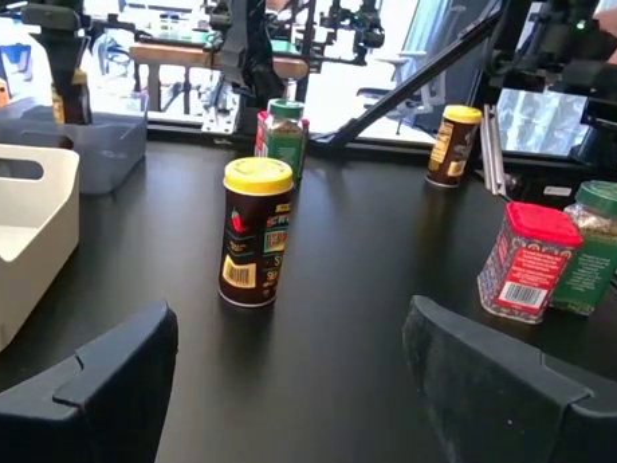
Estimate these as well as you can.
(1) Which side of the image would the red square-topped box at (x=538, y=240) move toward on its way to the yellow-lidded jar at (x=259, y=176), the left or the right?
Solution: left
(2) Within the camera frame, is the green-lidded jar at (x=286, y=133) situated up or down from the red square-topped box at (x=538, y=240)?
Solution: up
(3) Is the green-lidded jar at (x=286, y=133) at a smaller or larger distance from the camera than the red square-topped box at (x=538, y=240)? Say closer or farther.
Solution: farther
(4) Is the red square-topped box at (x=538, y=240) to the left or right of the green-lidded jar at (x=286, y=133) in the image?
Solution: right
(5) hey, quick one: if someone slid the yellow-lidded jar at (x=259, y=176) over to the green-lidded jar at (x=286, y=133), would it be getting closer to the camera or farther from it?
Solution: farther
